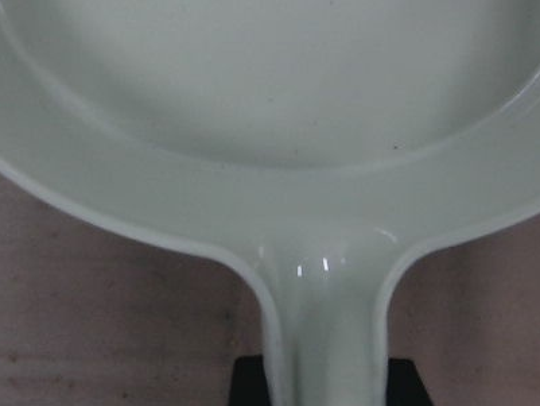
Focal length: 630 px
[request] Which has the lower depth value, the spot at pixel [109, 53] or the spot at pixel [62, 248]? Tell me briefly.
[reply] Should be the spot at pixel [109, 53].
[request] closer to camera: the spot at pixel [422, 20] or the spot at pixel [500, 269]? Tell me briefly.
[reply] It's the spot at pixel [422, 20].
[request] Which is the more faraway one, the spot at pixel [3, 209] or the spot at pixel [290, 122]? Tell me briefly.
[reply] It's the spot at pixel [3, 209].
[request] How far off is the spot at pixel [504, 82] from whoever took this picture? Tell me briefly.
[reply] 20.8 centimeters, roughly.
